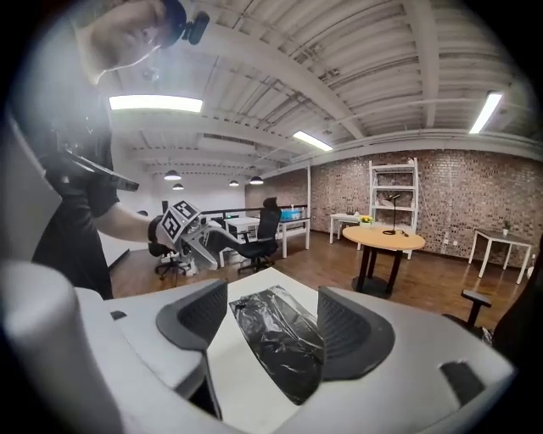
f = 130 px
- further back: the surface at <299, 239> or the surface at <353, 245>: surface at <299, 239>
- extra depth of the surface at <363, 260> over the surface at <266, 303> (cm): 85
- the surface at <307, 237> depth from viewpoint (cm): 291
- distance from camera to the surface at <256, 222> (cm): 245
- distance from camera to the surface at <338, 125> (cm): 244
